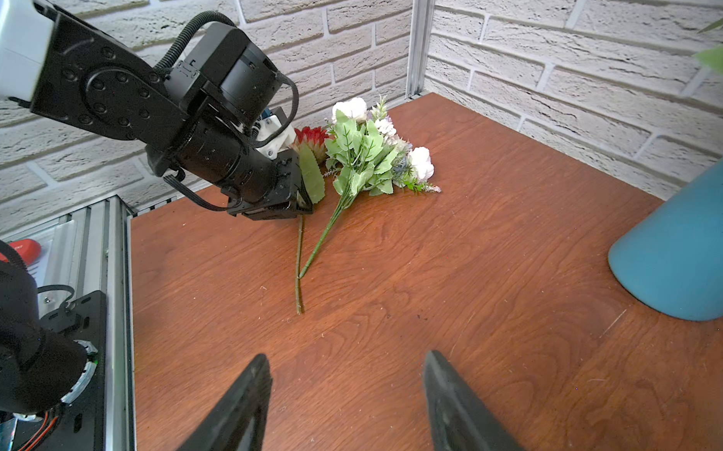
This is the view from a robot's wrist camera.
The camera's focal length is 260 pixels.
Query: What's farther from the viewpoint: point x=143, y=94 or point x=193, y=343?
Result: Point x=193, y=343.
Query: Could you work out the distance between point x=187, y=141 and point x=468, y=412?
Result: Around 0.251 m.
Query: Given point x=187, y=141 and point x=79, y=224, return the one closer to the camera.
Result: Point x=187, y=141.
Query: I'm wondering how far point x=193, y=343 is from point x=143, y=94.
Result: Around 0.251 m.
